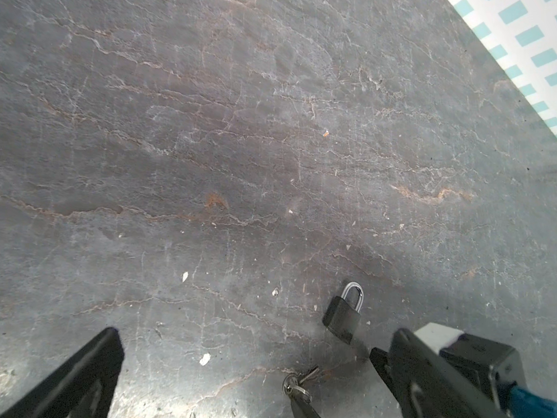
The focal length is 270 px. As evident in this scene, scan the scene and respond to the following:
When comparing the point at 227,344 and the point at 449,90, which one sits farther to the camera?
the point at 449,90

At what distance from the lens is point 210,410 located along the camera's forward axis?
0.204m

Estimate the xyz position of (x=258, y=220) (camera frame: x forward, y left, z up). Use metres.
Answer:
(0.236, 0.018, -0.009)

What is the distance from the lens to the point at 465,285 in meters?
0.394

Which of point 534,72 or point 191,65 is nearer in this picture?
point 191,65

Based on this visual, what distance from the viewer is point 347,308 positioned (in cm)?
26.6

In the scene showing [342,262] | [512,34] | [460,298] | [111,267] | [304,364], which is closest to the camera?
[111,267]

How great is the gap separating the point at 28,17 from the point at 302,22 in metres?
0.237

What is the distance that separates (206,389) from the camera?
203mm

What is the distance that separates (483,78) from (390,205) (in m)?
0.335

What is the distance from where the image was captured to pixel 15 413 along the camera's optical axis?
6.1cm

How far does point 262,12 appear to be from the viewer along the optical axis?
25.4cm

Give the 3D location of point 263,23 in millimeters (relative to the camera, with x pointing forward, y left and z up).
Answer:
(253, 15, 170)

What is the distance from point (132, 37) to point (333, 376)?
0.322 meters

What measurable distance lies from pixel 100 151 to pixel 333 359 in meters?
0.261

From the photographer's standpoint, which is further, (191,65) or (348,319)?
(348,319)

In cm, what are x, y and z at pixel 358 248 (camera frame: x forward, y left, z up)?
(29.6, -8.3, -3.8)

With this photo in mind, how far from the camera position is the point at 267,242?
239mm

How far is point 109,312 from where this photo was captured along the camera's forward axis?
0.173 m

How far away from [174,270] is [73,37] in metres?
0.171

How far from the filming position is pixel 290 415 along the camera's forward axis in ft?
0.783

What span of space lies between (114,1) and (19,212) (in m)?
0.156

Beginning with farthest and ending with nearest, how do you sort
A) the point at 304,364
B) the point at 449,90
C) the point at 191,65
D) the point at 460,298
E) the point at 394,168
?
the point at 449,90
the point at 460,298
the point at 394,168
the point at 304,364
the point at 191,65
